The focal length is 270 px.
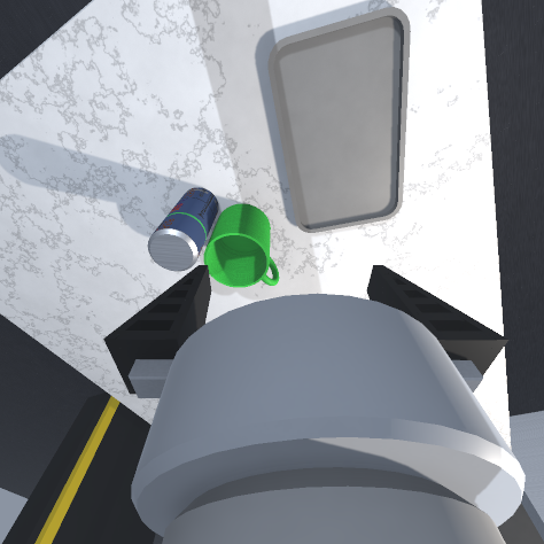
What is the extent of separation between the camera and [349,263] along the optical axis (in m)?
0.45

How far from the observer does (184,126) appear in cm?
32.6

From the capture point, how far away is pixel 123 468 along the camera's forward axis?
6.193 ft

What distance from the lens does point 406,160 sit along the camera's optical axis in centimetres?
35.0

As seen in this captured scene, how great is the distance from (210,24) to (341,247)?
1.061 feet

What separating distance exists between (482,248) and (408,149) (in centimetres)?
20.9

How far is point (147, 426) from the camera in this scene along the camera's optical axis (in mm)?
2161

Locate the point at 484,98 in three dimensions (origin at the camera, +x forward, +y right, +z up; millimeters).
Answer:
(308, 244, 202)

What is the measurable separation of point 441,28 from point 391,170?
5.73 inches

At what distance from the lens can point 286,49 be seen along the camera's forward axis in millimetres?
278

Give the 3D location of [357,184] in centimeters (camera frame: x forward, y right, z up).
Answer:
(36.6, 11.5, 12.3)

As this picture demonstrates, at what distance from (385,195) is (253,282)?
0.22 m

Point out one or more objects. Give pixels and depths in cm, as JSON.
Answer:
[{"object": "tray", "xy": [343, 118], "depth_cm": 31.8}, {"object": "can", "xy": [184, 231], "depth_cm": 27.3}, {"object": "mug", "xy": [239, 251], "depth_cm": 42.8}]

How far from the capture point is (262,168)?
356 millimetres

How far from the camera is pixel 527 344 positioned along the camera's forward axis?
5.202ft
